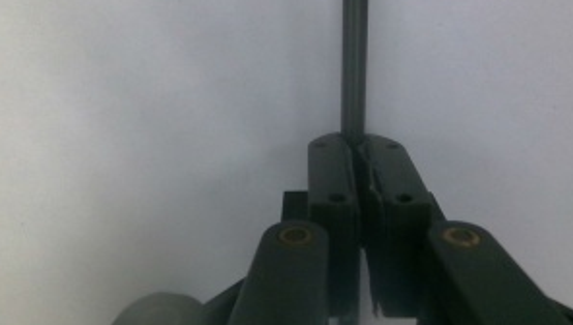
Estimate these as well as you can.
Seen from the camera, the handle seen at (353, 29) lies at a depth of 104 millimeters.
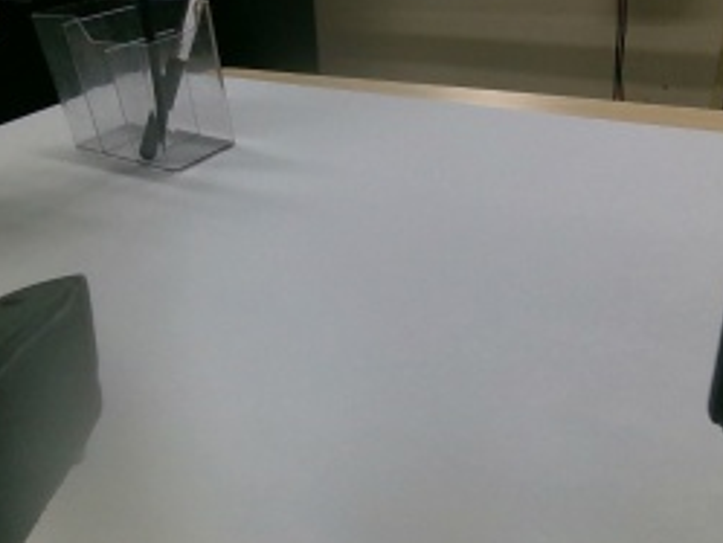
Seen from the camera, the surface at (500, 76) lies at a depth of 1560 millimeters.
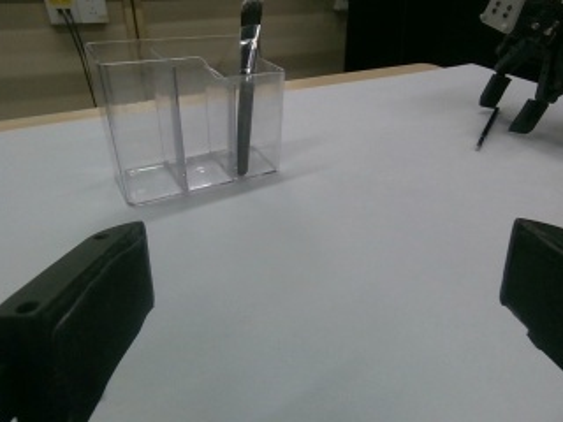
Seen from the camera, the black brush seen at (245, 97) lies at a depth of 274 millimeters.
